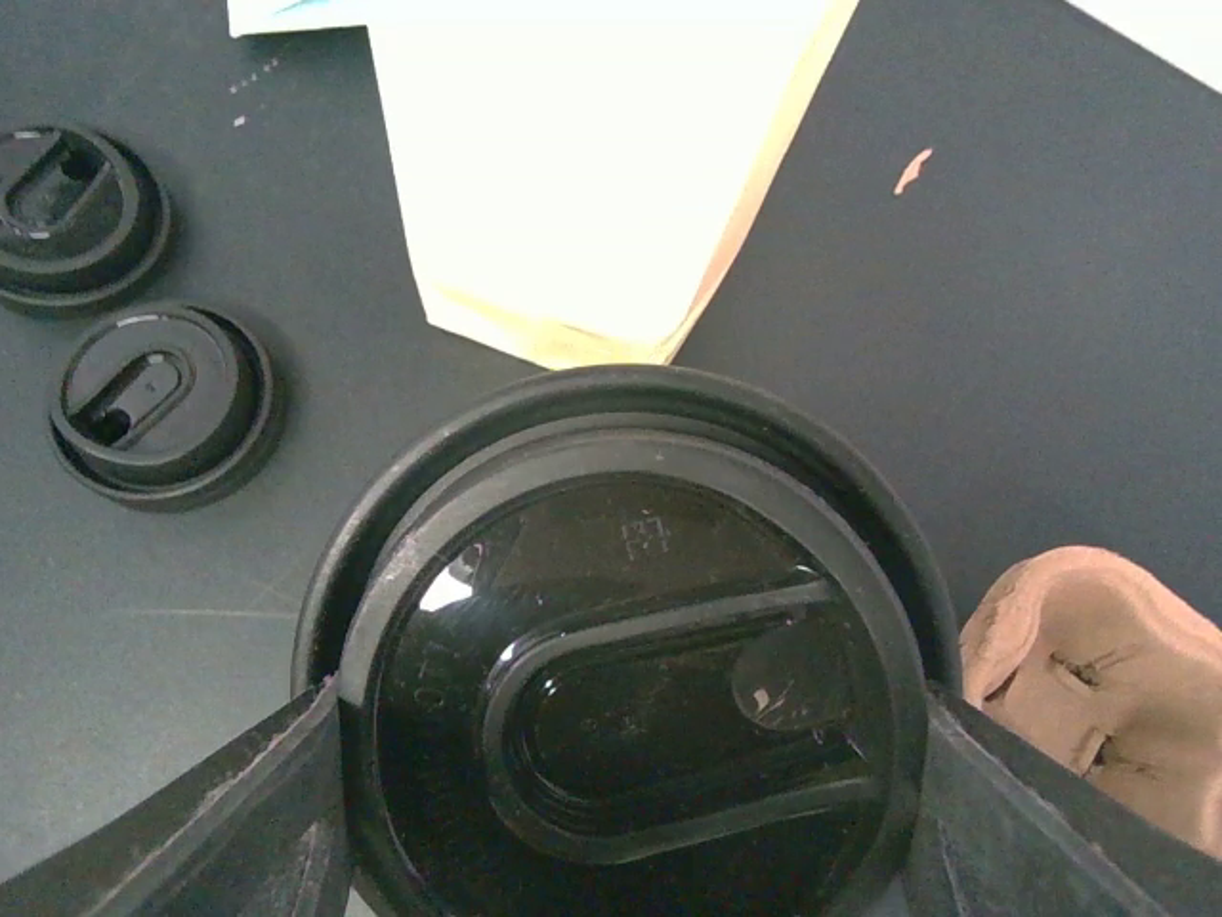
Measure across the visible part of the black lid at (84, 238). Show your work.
Actual size ≈ 7.7 cm
Endpoints: (84, 130), (84, 310)
Size in pixels = 310 - 130 = 180 px
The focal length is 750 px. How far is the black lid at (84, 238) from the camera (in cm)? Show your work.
Distance from the camera = focal length · actual size / size in pixels = 750 · 7.7 / 180 = 32.1 cm
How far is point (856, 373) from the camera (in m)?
0.359
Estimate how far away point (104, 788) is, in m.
0.272
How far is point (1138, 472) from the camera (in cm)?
35.6
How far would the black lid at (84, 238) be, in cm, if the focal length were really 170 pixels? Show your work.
Distance from the camera = focal length · actual size / size in pixels = 170 · 7.7 / 180 = 7.3 cm
